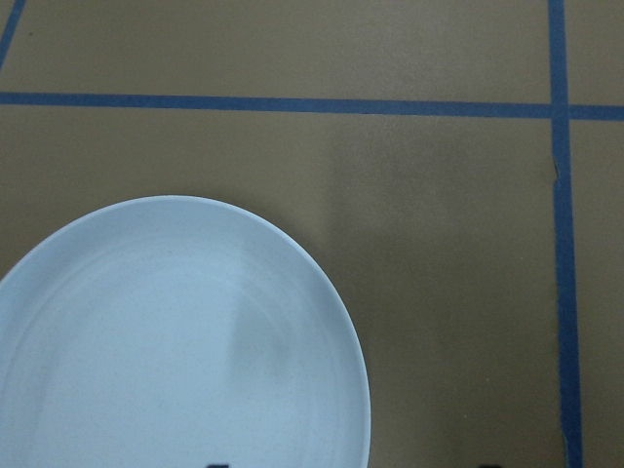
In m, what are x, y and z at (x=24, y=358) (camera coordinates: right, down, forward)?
(-0.165, 0.072, 0.257)

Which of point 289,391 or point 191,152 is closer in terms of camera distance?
point 289,391

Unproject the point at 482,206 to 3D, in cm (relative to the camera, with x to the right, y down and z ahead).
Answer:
(9.8, -1.5, 26.2)

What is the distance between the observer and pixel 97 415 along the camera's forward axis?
24.9 cm

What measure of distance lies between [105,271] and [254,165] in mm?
110

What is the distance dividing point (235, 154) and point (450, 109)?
139mm

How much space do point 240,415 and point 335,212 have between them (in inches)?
4.98

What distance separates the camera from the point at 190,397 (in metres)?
0.25

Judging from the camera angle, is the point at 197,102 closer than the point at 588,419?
No

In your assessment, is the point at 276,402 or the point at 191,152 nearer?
the point at 276,402

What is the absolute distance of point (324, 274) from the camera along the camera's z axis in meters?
0.24

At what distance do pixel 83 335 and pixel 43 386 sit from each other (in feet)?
0.11

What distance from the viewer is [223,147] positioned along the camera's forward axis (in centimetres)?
29.4

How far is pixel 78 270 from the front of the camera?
0.27 metres

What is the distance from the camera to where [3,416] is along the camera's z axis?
250mm

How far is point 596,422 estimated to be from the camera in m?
0.22

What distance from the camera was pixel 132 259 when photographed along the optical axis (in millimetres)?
268

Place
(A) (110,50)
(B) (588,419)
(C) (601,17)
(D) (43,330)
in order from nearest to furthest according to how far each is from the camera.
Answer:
(B) (588,419)
(D) (43,330)
(C) (601,17)
(A) (110,50)

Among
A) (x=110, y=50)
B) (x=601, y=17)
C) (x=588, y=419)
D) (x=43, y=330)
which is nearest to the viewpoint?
(x=588, y=419)

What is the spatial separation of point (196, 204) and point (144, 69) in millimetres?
129

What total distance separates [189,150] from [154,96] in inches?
2.05

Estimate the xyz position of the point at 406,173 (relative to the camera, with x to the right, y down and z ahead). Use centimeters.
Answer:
(5.6, -3.6, 27.4)

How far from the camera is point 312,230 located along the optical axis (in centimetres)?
27.1
